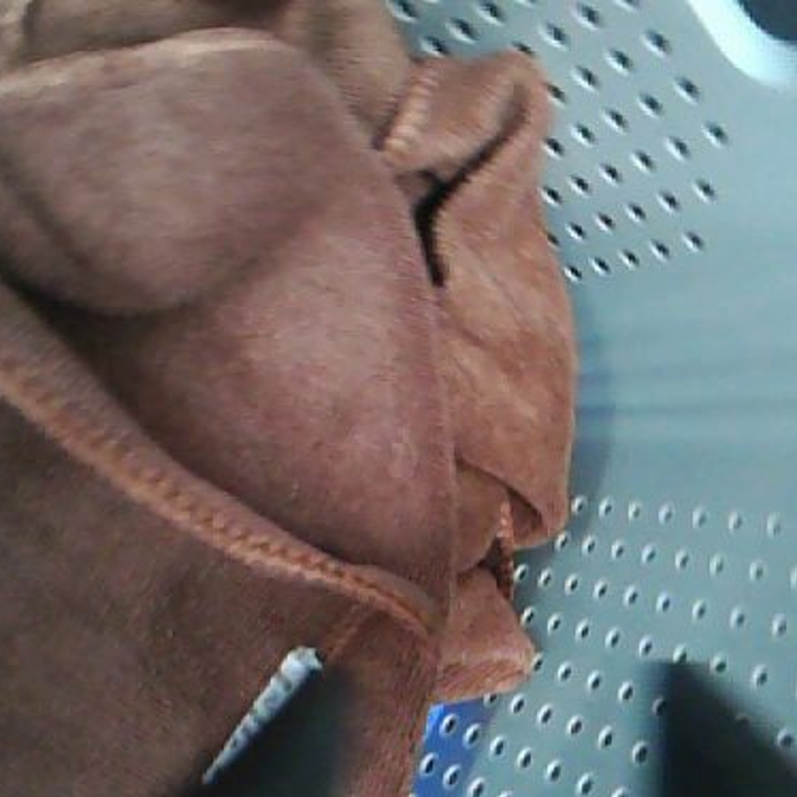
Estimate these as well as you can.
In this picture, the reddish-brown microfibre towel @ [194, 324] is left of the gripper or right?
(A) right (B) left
(B) left
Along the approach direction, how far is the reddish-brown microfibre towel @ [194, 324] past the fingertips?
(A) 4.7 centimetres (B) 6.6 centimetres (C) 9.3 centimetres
(C) 9.3 centimetres
